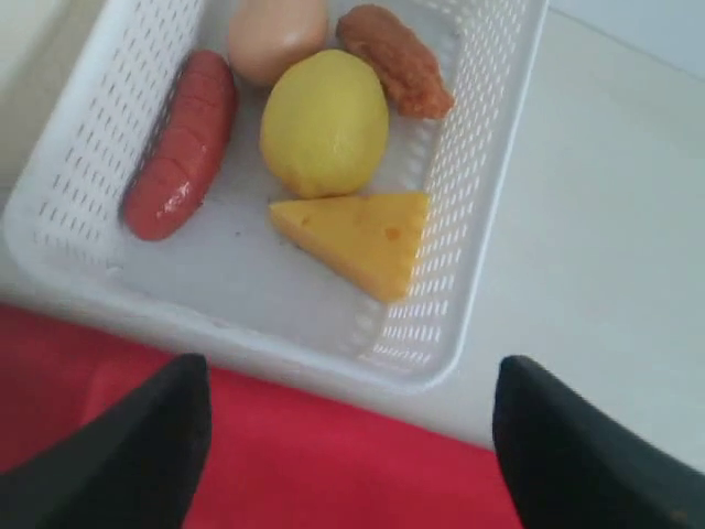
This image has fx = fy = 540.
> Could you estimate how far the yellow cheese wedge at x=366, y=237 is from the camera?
I'd estimate 23.8 centimetres.
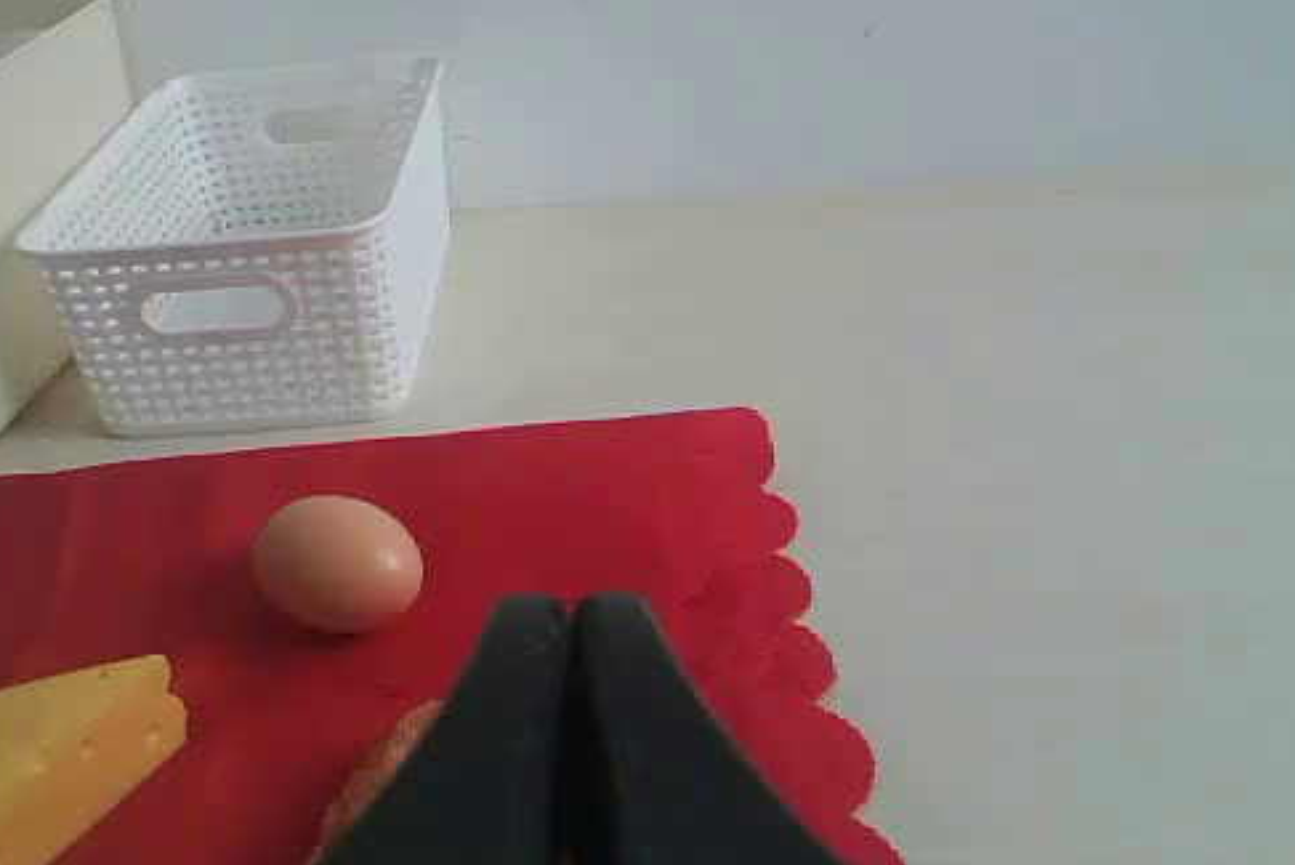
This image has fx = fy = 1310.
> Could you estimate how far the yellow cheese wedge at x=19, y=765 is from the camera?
I'd estimate 34.2 centimetres.
